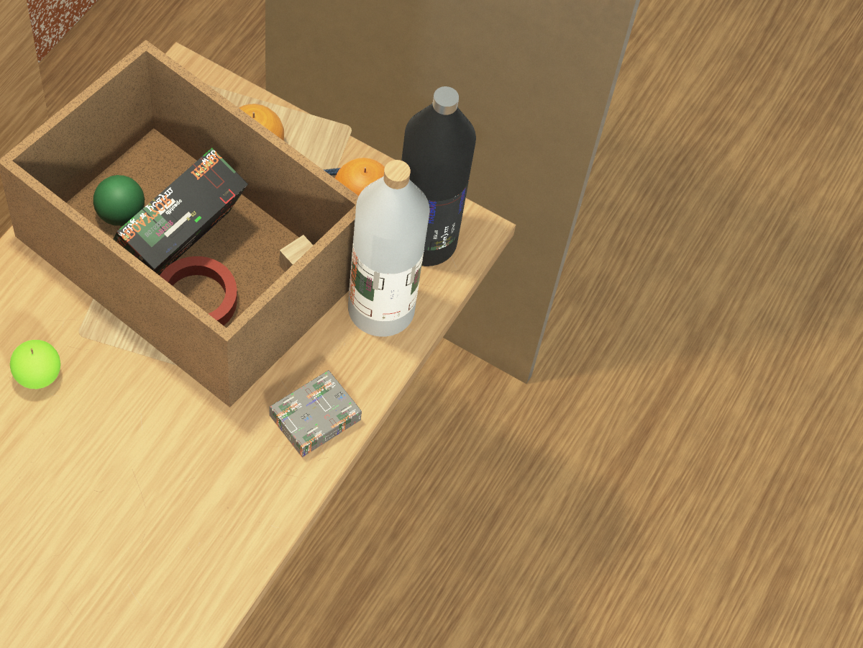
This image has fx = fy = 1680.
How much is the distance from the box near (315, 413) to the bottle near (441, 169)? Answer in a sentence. The actual distance between the box near (315, 413) and the bottle near (441, 169) is close to 0.34 metres.
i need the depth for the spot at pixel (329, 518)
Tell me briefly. The depth of the spot at pixel (329, 518) is 2.96 metres.
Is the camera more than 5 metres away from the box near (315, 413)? No
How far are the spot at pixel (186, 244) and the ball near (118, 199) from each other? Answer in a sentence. Measured in 3D, the distance from the spot at pixel (186, 244) to the ball near (118, 199) is 0.11 metres.
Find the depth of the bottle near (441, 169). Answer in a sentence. The bottle near (441, 169) lies at roughly 2.04 metres from the camera.
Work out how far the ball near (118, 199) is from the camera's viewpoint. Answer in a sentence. The image puts the ball near (118, 199) at a depth of 2.17 metres.
